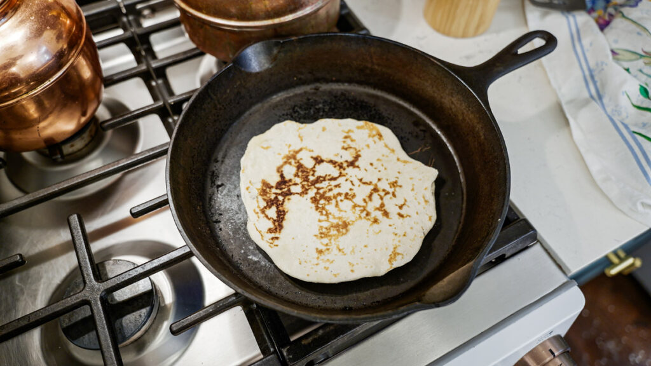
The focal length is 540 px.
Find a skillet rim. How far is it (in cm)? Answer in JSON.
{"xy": [329, 313], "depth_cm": 37.5}
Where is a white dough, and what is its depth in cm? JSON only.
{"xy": [335, 199], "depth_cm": 46.3}
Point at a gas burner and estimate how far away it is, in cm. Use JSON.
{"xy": [128, 311], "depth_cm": 40.9}
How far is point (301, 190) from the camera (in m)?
0.470
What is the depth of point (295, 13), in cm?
45.5
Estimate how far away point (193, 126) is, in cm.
47.2
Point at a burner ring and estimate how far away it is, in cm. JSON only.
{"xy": [120, 309], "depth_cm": 41.0}
